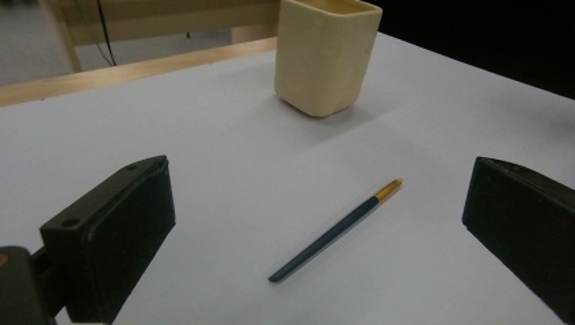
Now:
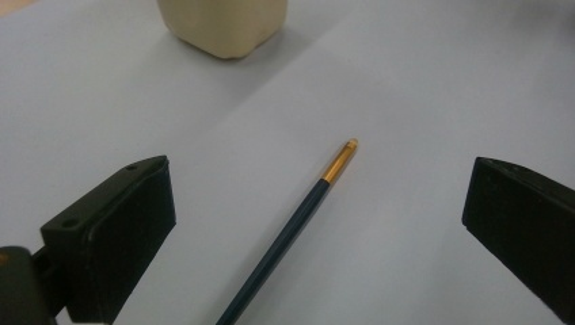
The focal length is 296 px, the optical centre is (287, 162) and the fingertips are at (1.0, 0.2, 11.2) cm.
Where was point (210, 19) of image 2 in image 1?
[309, 87]
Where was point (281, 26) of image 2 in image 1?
[352, 104]
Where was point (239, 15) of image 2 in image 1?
[329, 87]
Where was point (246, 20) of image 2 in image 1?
[332, 92]
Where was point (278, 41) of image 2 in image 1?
[349, 113]
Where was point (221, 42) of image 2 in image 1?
[311, 102]
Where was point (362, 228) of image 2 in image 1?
[400, 236]
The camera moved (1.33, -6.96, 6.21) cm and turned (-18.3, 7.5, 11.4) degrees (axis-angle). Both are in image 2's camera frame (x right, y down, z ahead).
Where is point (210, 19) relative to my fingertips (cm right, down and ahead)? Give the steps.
Same point in image 1: (309, 87)
Lens distortion: small
Without the rotation = (309, 87) rotated by (18.3, -7.5, -11.4) degrees = (242, -26)
Shift in y = -26 − 19 = -45 px
Pixels from centre = -26 − 162 = -188 px
Depth = (focal length × move down − pixels from centre × move ahead) ÷ shift = (296 × (-6.96) − (-188) × 6.21) ÷ (-45) = (-2060.16 − (-1167.48)) ÷ (-45) = -892.68 ÷ (-45) = 19.8 cm
Right of the camera = (x − centre x) × depth ÷ focal length = (210 − 287) × 19.8 ÷ 296 = -5.2 cm
Down from the camera = (y − centre y) × depth ÷ focal length = (19 − 162) × 19.8 ÷ 296 = -9.6 cm
From the fingertips = (right, down, depth) − fingertips = (-5.2, -9.6, 19.8) − (1.0, 0.2, 11.2) = (-6.2, -9.8, 8.6) cm
Between the fingers? no
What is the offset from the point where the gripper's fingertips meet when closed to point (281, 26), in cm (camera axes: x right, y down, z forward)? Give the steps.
Same point in image 1: (352, 104)
Lens distortion: small
Without the rotation = (352, 104) rotated by (18.3, -7.5, -11.4) degrees = (294, -12)
Shift in y = -12 − 26 = -38 px
Pixels from centre = -12 − 162 = -174 px
Depth = (focal length × move down − pixels from centre × move ahead) ÷ shift = (296 × (-6.96) − (-174) × 6.21) ÷ (-38) = (-2060.16 − (-1080.54)) ÷ (-38) = -979.62 ÷ (-38) = 25.8 cm
Right of the camera ≈ -0.6 cm
Down from the camera ≈ -12.0 cm
From the fingertips = (right, down, depth) − fingertips = (-0.6, -12.0, 25.8) − (1.0, 0.2, 11.2) = (-1.6, -12.2, 14.6) cm
Between the fingers? no
